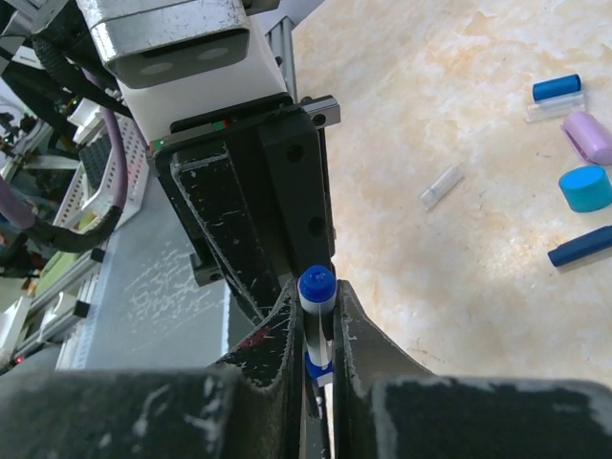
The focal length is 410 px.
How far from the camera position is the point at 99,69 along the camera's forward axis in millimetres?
203

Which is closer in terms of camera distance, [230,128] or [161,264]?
[230,128]

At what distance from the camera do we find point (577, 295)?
0.242 m

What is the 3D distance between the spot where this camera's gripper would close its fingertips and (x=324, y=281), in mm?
27

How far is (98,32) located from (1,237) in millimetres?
3517

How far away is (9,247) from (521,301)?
3.429m

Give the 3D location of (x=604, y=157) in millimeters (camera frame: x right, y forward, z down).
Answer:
(194, 253, -47)

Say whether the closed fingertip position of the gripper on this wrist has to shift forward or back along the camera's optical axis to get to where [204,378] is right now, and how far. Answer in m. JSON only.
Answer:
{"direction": "back", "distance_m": 0.114}

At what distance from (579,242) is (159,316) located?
512 millimetres

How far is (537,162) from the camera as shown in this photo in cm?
29.9

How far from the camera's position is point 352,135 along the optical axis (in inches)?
18.65

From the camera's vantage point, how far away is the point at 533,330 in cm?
25.1

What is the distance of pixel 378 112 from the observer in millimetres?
458

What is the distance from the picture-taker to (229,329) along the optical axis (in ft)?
1.507

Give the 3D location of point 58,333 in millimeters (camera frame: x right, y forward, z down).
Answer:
(-457, 792, 193)

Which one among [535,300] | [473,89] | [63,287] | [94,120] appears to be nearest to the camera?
[535,300]

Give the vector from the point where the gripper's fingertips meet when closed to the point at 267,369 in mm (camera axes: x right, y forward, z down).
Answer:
(-13, -74, 4)

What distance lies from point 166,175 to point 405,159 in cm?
28.9

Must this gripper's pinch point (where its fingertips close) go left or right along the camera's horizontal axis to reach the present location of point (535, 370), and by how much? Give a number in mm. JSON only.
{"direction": "right", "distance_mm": 133}

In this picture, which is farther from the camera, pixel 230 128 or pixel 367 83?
pixel 367 83

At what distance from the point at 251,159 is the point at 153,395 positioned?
0.446 feet

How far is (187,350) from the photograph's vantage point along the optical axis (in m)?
0.498

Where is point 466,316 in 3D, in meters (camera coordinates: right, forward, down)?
(0.114, 0.286, 0.061)

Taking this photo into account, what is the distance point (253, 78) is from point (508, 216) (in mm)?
228

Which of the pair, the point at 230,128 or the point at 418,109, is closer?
the point at 230,128

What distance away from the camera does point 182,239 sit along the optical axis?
63.8 centimetres

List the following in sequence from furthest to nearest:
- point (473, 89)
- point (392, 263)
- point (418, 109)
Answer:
point (418, 109) → point (473, 89) → point (392, 263)
